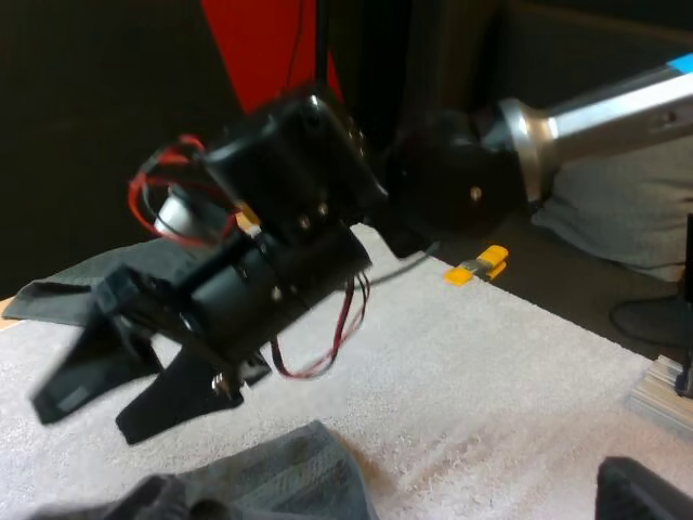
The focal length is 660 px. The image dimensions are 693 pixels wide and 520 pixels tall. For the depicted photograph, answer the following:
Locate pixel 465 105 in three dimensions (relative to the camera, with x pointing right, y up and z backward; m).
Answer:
(0.196, 0.311, -1.239)

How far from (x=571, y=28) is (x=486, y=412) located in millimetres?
789

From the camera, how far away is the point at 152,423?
1.115 ft

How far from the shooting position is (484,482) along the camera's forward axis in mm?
483

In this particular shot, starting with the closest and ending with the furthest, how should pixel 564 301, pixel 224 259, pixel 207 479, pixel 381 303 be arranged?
pixel 224 259 < pixel 207 479 < pixel 381 303 < pixel 564 301

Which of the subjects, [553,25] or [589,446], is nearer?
[589,446]

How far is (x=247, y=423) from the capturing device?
50.8 centimetres

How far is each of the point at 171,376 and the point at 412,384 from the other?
27.6cm

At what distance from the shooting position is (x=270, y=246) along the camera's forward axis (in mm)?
310

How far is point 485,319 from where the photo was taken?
650mm

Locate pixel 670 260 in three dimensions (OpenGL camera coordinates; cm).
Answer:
(48.3, 1.7, -103.3)

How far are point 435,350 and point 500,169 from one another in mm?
314

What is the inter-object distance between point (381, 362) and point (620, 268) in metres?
0.631

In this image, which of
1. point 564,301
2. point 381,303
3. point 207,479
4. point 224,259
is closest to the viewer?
point 224,259

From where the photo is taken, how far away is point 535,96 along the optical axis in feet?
3.892

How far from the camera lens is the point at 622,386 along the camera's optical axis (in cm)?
58.0

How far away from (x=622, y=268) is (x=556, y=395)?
1.867 ft

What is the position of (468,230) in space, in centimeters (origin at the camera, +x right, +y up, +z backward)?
(5.4, 2.1, -33.1)

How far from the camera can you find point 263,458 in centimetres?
48.0

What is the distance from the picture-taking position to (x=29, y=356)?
540 millimetres

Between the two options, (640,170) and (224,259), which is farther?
(640,170)

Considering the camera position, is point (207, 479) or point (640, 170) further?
point (640, 170)

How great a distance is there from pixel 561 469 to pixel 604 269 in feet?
2.057
